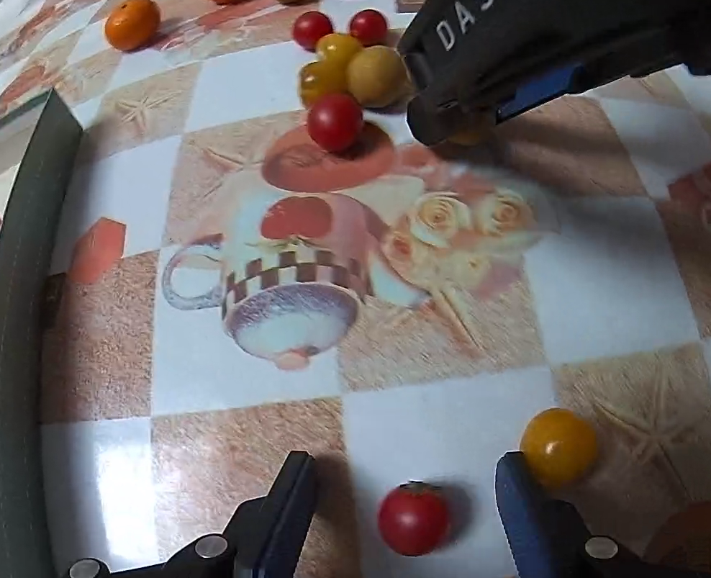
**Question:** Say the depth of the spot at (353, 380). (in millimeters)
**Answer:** It's 134 mm away.

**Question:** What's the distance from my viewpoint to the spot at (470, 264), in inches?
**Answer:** It's roughly 5.8 in from the lens.

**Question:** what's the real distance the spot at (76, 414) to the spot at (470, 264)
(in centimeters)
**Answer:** approx 15.3 cm

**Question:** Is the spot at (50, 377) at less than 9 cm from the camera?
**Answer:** No.

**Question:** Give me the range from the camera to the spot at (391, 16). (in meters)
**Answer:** It's roughly 0.223 m from the lens.

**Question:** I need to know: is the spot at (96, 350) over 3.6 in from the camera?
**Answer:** Yes.

